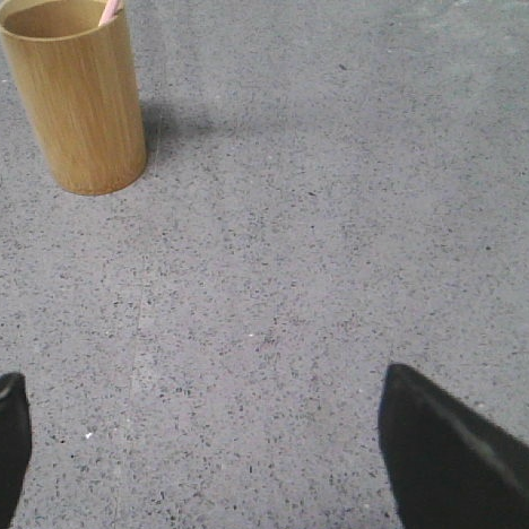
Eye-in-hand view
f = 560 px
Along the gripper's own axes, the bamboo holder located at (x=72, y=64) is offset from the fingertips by 85 millimetres to the left, 61 millimetres up and 267 millimetres forward.
